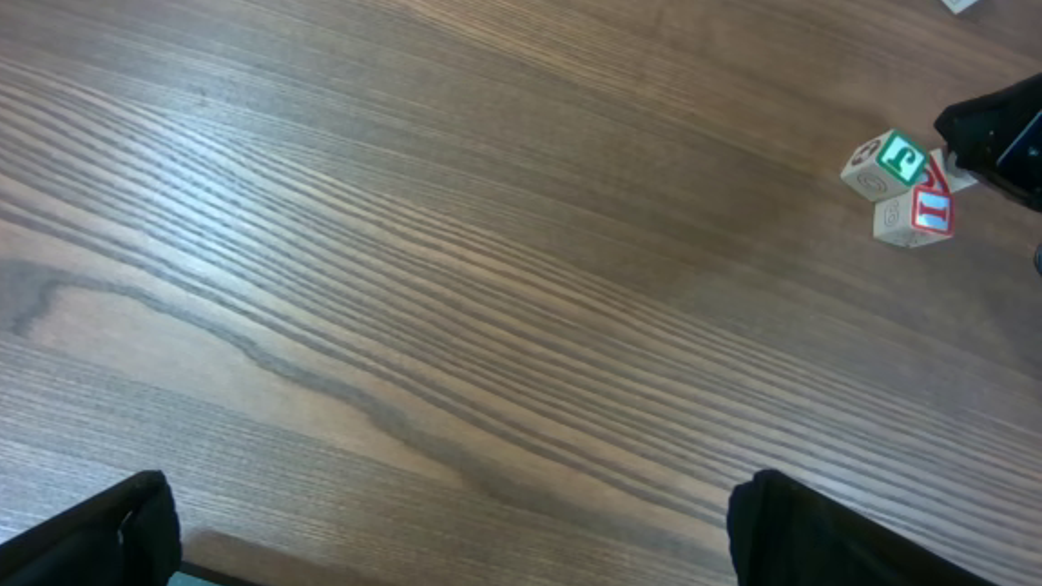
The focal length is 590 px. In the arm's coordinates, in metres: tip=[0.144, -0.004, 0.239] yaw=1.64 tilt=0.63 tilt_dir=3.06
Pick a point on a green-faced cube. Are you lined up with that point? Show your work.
Green-faced cube: at (883, 173)
Where the gripper would land if lowered straight down: (415, 425)
Gap right in the picture ≈ 0.292 m
Gap up in the picture ≈ 0.158 m
Picture right, in the arm's axes = (cos(yaw), sin(yaw)) = (cos(1.64), sin(1.64)) = (-0.069, 0.998)
Picture up, in the arm's axes = (-sin(yaw), cos(yaw)) = (-0.998, -0.069)
Move = gap right × picture right + gap up × picture up = 0.292 × (-0.069, 0.998) + 0.158 × (-0.998, -0.069) = (-0.178, 0.281) m
New position = tip + move = (0.144, -0.004) + (-0.178, 0.281) = (-0.034, 0.277) m
Length of the move = √((-0.178)² + 0.281²) = 0.333 m
Lined up (within 0.02 m)? 0.333 ≥ 0.02, so no
